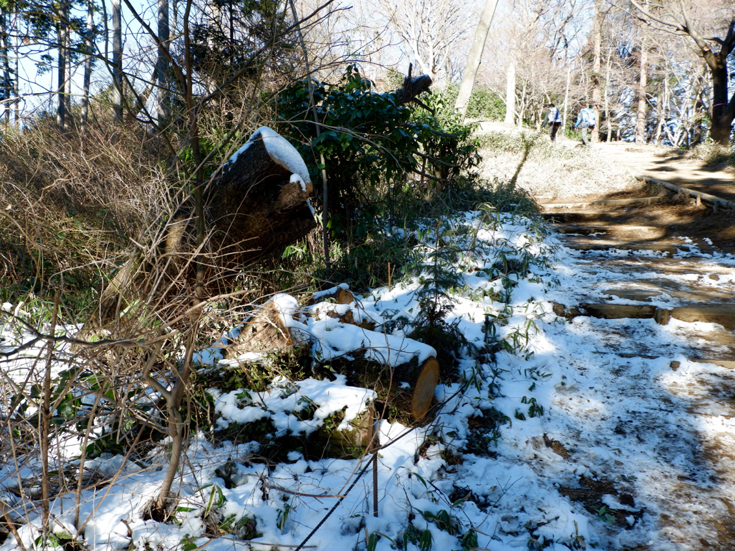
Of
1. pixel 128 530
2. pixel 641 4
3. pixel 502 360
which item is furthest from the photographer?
pixel 641 4

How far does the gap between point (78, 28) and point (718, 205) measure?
789 centimetres

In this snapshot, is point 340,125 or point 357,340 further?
point 340,125

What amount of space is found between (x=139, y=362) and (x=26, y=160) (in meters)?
4.86

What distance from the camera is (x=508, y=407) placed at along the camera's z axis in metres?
3.02

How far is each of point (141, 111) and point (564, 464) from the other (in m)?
3.00

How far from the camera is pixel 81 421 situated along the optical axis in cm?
247

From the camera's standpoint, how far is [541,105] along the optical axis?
2760cm

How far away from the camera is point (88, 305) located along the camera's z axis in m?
3.23

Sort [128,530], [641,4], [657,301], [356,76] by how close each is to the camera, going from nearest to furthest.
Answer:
[128,530] < [657,301] < [356,76] < [641,4]

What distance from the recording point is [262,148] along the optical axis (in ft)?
9.90

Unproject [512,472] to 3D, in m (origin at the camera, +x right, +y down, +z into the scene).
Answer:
(0.76, 1.04, 2.50)

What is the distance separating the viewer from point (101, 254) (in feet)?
12.8

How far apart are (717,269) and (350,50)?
4.45 m

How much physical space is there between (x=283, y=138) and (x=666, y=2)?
17017 millimetres

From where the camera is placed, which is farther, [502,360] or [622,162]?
[622,162]

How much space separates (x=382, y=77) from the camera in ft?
32.5

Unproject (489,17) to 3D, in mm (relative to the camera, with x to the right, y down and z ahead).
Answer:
(2528, -5352, 9847)

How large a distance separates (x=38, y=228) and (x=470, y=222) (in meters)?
4.91

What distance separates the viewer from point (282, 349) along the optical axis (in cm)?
292

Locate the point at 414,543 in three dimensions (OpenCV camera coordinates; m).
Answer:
(0.20, 1.14, 2.00)

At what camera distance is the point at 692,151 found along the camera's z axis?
1194 cm

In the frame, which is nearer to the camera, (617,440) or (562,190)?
(617,440)
